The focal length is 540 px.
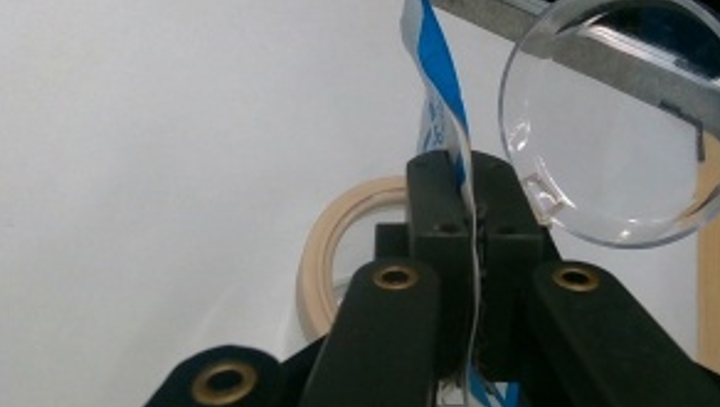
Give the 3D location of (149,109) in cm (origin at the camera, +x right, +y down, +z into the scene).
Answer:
(-11.3, -5.1, 30.4)

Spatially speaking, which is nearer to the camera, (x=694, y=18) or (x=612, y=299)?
(x=612, y=299)

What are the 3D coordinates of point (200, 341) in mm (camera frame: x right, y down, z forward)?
(-70, 61, 245)

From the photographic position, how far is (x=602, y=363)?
0.058m

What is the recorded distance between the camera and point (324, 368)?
6.1 centimetres

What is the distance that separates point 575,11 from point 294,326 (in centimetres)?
18.0

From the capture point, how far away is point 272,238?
0.278 m

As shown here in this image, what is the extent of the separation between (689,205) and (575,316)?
109 mm

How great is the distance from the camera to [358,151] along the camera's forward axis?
31.4 centimetres

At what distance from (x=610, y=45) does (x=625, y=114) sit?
23 mm

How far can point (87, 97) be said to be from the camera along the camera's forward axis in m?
0.301

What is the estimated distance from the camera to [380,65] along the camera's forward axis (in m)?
0.354

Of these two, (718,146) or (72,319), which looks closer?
(718,146)

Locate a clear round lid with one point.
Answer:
(634,109)

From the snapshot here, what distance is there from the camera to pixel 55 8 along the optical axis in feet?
1.077

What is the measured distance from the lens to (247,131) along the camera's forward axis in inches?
12.12

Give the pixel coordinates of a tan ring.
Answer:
[329, 252]

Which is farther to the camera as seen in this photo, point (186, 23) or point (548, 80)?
point (186, 23)

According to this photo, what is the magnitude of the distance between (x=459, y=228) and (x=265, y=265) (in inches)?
7.63
